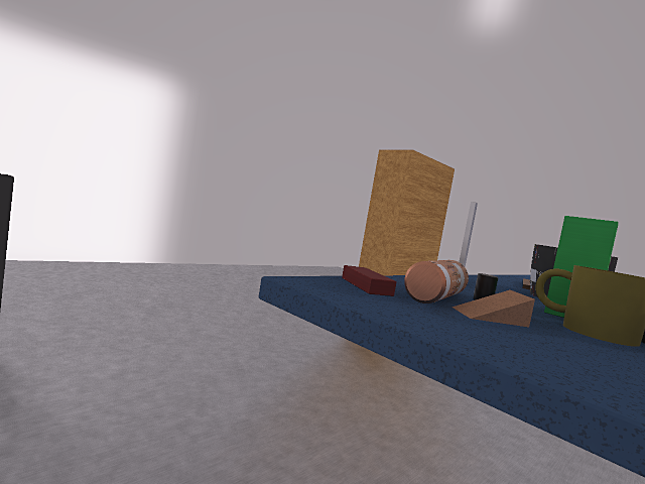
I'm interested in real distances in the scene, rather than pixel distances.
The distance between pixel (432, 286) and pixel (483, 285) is 13.7 cm.
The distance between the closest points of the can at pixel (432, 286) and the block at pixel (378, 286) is 1.1 cm.
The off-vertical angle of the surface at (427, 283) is 0°.
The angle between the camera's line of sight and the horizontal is 4°.
